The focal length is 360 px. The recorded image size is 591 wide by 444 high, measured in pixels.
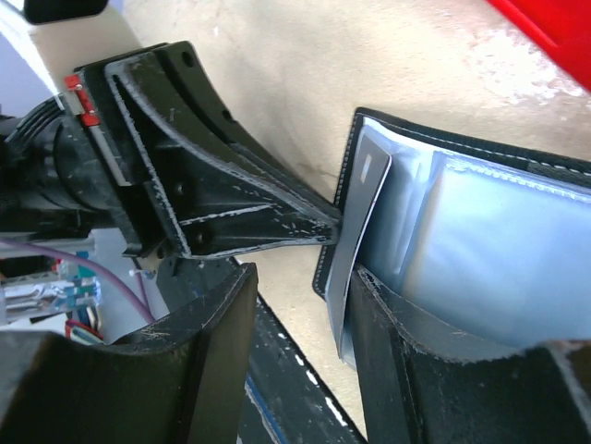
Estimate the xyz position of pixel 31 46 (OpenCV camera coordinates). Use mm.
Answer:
(-106, -71, 140)

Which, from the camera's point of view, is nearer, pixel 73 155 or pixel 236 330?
pixel 236 330

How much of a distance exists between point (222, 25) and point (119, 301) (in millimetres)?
441

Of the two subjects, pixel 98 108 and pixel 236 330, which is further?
pixel 98 108

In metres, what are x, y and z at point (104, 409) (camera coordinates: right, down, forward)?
(-0.024, 0.022, 0.044)

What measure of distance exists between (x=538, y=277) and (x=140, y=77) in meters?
0.166

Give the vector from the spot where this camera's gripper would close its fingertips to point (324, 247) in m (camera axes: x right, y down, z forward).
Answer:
(0.013, -0.007, 0.052)

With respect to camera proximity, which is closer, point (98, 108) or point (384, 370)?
point (384, 370)

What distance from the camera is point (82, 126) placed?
150 millimetres

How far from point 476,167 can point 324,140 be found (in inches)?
3.48

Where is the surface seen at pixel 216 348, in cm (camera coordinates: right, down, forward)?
(-1.9, 2.7, 8.2)

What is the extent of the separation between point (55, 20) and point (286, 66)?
0.118 meters

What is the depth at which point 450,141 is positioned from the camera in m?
0.140

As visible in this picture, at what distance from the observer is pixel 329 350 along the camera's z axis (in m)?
0.206

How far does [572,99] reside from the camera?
0.112m

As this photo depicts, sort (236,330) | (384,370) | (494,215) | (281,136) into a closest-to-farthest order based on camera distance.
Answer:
1. (384,370)
2. (236,330)
3. (494,215)
4. (281,136)

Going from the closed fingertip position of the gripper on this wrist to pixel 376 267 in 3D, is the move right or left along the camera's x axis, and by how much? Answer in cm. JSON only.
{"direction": "right", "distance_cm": 3.5}

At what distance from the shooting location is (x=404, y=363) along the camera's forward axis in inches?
2.55

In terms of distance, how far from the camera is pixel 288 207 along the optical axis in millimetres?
175

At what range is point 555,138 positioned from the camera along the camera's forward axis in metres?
0.116

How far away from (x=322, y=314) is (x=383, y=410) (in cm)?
12.8

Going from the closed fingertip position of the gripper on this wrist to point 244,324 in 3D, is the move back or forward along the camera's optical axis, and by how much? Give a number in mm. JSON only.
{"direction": "back", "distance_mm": 33}

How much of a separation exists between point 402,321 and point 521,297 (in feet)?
0.205

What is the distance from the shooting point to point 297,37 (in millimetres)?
210

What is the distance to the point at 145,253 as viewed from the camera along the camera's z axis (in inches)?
7.08

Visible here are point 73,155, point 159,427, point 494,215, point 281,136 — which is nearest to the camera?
point 159,427

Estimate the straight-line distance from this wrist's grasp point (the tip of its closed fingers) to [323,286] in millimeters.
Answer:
59
